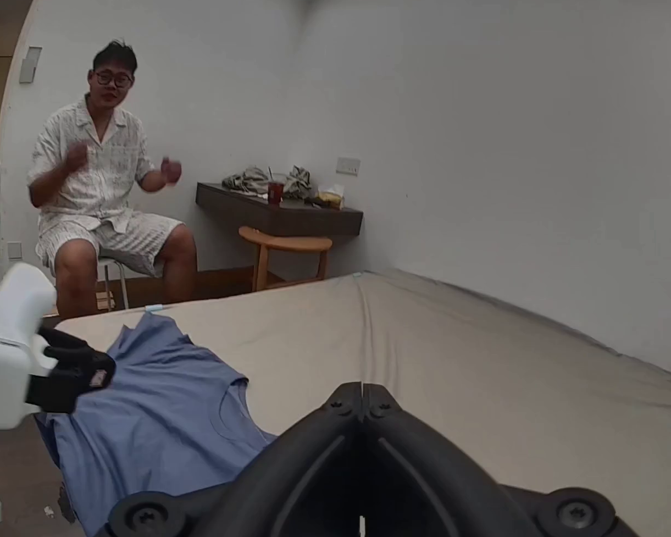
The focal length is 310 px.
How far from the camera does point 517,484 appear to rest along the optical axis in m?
0.39

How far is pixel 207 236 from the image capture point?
2.13 m

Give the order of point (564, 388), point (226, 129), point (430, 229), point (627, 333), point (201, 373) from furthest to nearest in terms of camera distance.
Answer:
point (226, 129) → point (430, 229) → point (627, 333) → point (564, 388) → point (201, 373)

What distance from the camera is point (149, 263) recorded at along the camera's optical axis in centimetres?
120.7

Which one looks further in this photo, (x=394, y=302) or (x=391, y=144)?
(x=391, y=144)

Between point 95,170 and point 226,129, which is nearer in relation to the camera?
point 95,170

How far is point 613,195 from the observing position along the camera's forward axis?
898 millimetres

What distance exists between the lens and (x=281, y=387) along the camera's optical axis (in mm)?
602

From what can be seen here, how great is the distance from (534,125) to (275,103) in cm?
179.4

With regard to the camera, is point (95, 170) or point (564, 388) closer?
point (564, 388)

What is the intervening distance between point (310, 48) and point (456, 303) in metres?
2.05

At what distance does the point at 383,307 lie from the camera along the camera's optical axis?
3.577 feet

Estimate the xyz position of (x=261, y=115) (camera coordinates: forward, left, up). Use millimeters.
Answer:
(2081, 560, 1115)

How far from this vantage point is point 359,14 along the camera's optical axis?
1.64 metres

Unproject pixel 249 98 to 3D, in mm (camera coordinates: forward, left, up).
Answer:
(1983, 639, 1212)

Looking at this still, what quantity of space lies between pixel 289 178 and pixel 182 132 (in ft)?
2.66

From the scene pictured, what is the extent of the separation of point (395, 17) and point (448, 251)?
4.761ft

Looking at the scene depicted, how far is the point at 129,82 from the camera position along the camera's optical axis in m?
0.93

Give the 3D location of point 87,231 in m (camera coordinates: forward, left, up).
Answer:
(0.889, 0.889, 0.120)

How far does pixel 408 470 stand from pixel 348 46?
2239 millimetres

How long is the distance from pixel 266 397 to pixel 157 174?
1.15 meters

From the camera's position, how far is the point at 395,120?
5.133 feet

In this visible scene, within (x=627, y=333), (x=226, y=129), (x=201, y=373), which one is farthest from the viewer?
(x=226, y=129)
